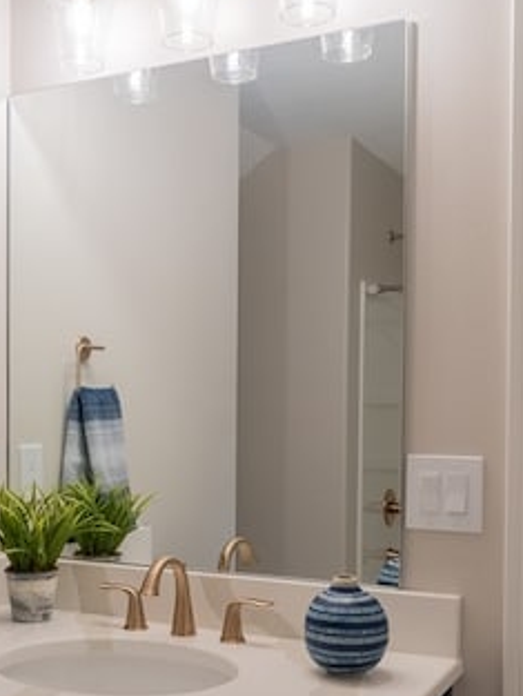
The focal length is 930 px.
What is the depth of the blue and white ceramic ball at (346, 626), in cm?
136.2
